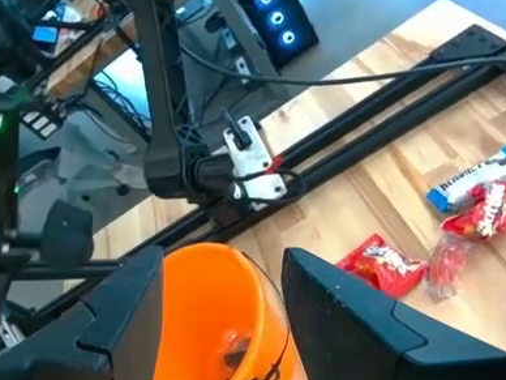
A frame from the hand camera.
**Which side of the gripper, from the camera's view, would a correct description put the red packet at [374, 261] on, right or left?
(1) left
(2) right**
(2) right

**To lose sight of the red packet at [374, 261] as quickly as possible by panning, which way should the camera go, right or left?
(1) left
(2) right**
(1) left

